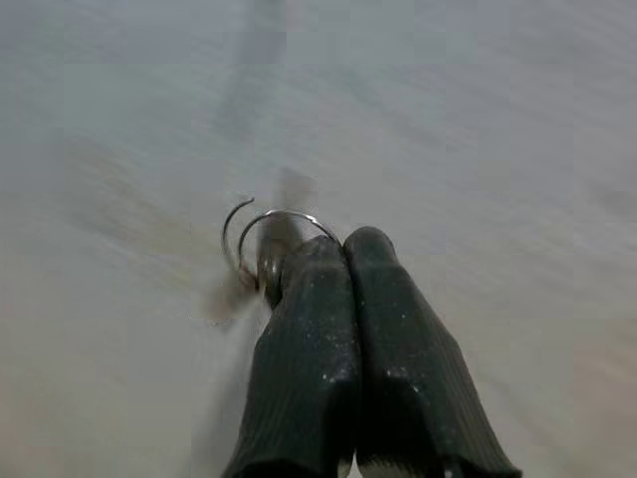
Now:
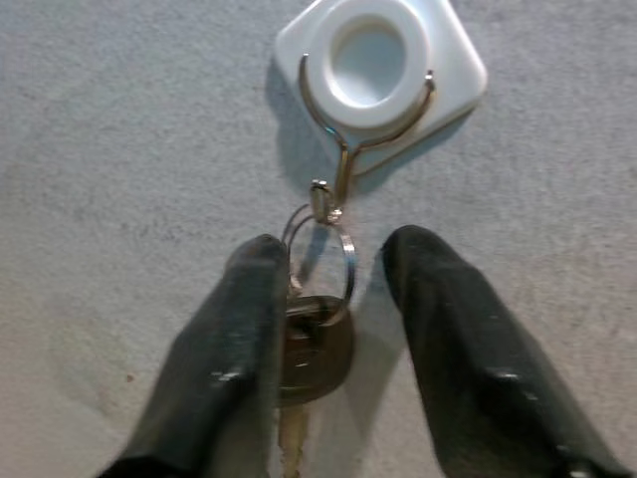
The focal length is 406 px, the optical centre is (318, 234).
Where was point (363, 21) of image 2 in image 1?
out of view
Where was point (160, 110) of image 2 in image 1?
out of view
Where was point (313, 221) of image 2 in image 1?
moved
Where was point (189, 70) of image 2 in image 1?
out of view
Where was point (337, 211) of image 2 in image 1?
moved
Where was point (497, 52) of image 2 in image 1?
out of view
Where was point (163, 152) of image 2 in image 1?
out of view
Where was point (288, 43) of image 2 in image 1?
out of view
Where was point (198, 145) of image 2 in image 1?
out of view
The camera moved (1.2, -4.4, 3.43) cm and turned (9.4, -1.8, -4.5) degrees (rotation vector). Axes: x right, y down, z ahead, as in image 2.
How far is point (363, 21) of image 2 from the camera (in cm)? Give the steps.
Match in image 1: out of view, so can't triangulate
Estimated depth ≈ 9.5 cm
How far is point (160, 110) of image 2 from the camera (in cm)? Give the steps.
Match in image 1: out of view, so can't triangulate
Estimated depth ≈ 12.8 cm
